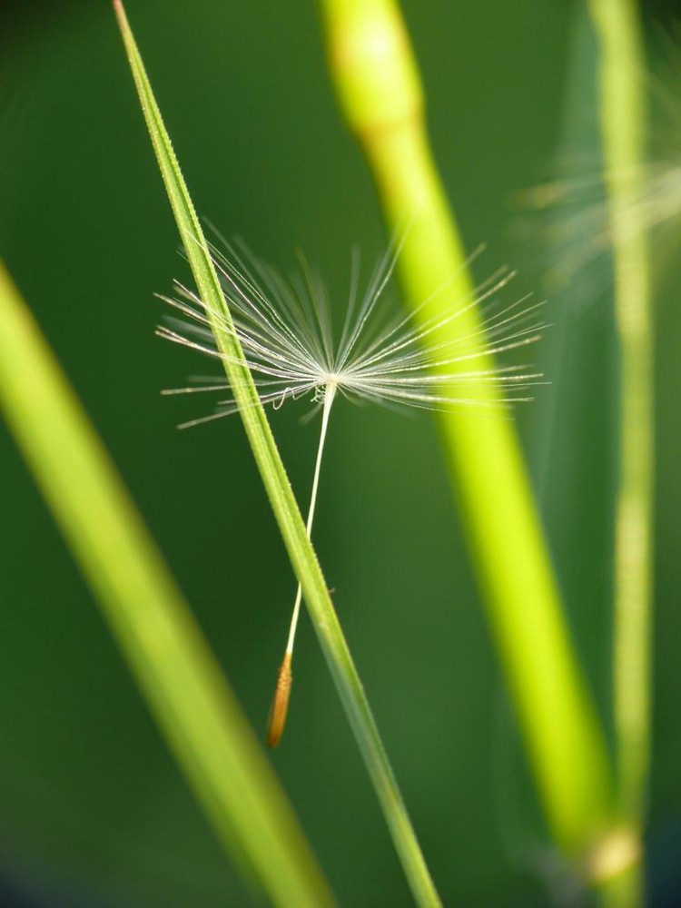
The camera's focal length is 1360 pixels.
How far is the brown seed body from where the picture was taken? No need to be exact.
2 inches

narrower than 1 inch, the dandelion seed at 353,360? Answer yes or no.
yes

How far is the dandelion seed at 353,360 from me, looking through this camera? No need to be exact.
2 inches

